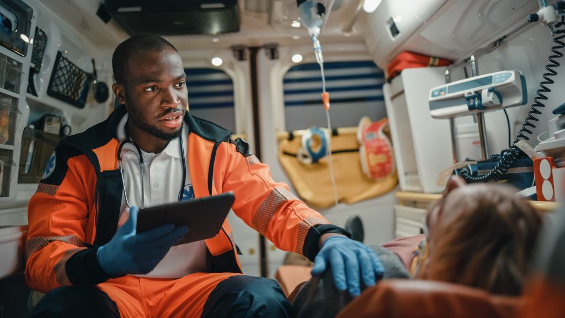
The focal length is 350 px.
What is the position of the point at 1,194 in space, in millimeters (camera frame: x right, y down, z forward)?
(-1327, 168, 1679)

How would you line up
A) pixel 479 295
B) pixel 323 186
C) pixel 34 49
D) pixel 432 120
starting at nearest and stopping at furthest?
pixel 479 295 < pixel 34 49 < pixel 432 120 < pixel 323 186

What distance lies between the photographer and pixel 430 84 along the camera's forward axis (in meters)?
2.50

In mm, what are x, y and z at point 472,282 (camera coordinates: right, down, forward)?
(282, 183, 527)

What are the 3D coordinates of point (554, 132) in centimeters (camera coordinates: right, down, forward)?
(111, -11, 145)

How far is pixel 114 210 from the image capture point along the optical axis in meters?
1.42

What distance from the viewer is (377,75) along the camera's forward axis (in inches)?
124

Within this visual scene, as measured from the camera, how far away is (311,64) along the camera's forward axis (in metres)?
3.13

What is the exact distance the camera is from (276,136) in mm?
2961

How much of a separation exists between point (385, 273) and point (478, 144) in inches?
66.6

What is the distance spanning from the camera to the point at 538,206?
4.17 feet

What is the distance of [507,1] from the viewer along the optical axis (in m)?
1.75

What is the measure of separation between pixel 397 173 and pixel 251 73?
149 centimetres

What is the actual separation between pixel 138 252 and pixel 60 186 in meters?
0.56

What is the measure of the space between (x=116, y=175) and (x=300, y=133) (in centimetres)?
175

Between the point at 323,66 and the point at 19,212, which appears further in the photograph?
the point at 323,66

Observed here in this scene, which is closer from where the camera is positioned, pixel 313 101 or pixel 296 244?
pixel 296 244

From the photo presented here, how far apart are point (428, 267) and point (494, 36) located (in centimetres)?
190

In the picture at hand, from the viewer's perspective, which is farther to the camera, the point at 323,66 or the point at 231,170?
the point at 323,66

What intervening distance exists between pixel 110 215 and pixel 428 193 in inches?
78.2

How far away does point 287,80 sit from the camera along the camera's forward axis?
311 centimetres

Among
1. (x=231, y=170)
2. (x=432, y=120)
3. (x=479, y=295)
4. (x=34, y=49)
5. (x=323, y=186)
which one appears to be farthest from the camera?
(x=323, y=186)

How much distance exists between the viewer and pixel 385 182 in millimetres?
2941
